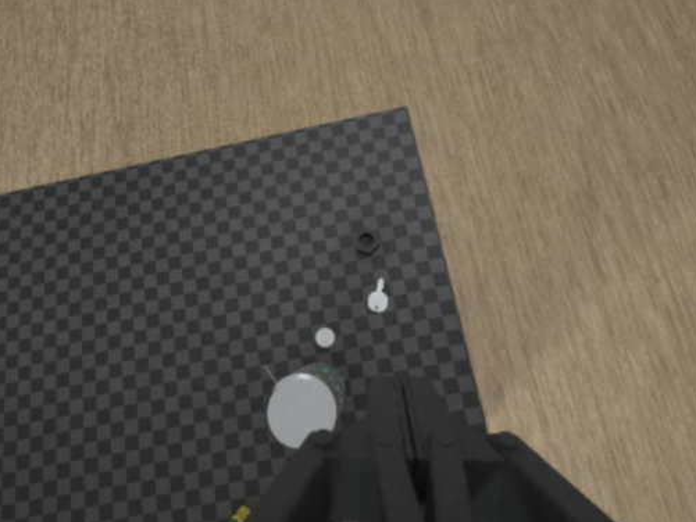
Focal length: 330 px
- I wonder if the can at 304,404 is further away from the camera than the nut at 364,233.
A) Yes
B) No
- B
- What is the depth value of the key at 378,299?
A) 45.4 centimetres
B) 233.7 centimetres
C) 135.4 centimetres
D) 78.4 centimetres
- A
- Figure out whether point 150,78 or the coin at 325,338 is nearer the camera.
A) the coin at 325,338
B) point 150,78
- A
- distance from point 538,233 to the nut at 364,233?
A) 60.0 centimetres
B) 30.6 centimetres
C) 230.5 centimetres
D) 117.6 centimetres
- D
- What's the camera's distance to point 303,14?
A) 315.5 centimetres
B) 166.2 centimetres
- B
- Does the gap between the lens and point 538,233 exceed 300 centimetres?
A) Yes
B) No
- B
